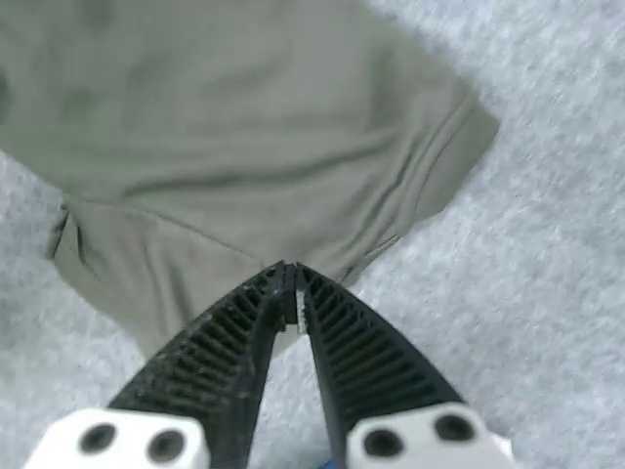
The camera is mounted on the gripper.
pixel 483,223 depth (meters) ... 0.238
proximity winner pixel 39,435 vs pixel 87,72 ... pixel 87,72
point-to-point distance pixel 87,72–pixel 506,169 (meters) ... 0.211
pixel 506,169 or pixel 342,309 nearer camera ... pixel 342,309
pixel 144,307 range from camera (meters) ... 0.248
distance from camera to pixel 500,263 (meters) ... 0.245
